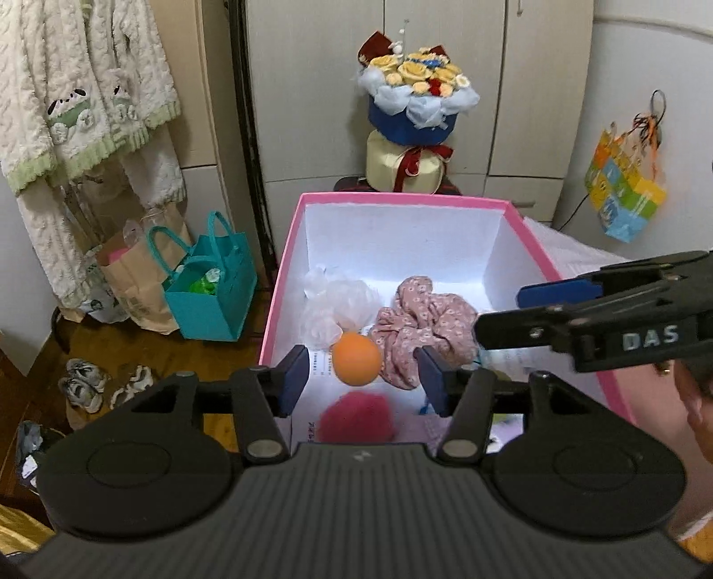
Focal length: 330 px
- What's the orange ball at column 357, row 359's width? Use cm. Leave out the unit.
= 4
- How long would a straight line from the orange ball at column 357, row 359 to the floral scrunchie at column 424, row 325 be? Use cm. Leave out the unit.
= 6
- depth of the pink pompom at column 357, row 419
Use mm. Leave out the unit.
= 236
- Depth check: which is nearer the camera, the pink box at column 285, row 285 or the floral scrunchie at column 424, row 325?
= pink box
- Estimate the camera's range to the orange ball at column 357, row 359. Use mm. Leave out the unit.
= 255
